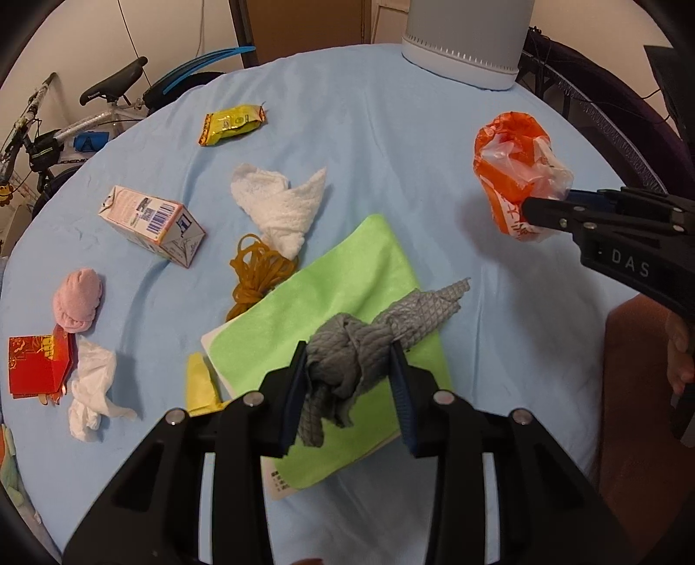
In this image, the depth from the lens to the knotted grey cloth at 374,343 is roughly eleven centimetres.
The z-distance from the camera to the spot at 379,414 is fourteen centimetres.
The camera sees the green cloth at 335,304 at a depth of eighteen centimetres.
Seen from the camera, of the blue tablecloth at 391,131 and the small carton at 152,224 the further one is the blue tablecloth.
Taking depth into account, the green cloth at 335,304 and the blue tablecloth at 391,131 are twenty-one centimetres apart.
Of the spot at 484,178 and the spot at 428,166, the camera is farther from the spot at 428,166.
